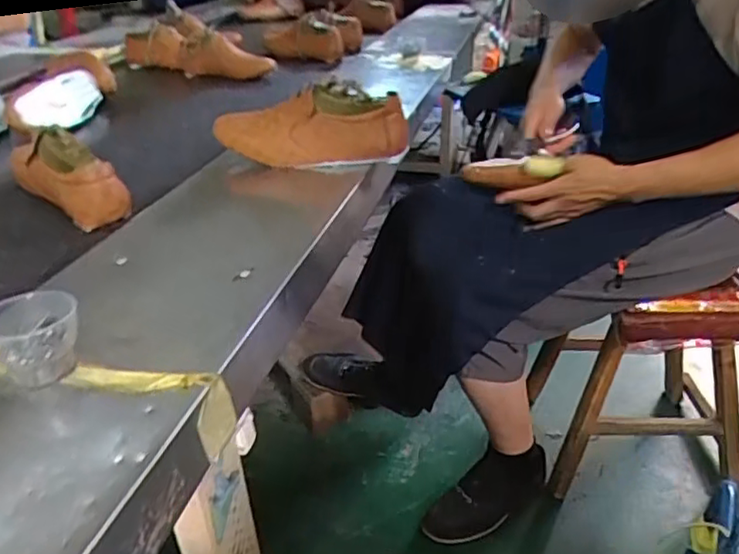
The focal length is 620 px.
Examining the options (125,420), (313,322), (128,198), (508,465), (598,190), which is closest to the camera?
(125,420)

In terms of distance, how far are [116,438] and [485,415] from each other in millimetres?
791

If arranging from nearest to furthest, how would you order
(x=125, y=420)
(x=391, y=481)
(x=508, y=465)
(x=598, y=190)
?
1. (x=125, y=420)
2. (x=598, y=190)
3. (x=508, y=465)
4. (x=391, y=481)

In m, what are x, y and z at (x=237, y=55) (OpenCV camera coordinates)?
(-0.313, -0.530, 1.489)

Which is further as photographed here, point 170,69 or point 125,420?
point 170,69

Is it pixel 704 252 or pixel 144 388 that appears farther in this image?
pixel 704 252

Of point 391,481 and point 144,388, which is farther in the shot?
point 391,481

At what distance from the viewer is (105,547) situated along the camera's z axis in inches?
13.68

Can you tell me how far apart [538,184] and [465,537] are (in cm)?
63.7

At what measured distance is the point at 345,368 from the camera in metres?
1.313

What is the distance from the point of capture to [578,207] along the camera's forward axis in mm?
925

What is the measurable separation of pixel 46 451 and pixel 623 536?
1029mm

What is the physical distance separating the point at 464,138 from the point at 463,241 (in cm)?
204.9

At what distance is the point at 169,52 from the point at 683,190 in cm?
129.2

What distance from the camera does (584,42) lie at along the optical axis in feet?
4.078

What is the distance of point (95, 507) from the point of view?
36.0 centimetres

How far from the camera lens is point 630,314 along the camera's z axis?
942 millimetres

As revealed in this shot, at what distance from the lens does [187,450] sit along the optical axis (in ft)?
1.366

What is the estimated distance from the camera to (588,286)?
0.896 meters

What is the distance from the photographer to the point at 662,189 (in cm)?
86.7

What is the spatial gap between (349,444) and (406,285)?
0.563 meters

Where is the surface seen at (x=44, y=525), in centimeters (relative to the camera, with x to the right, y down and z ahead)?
(-18.0, 13.8, 35.2)

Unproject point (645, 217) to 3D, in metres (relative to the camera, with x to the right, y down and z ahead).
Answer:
(0.412, -0.089, 0.901)
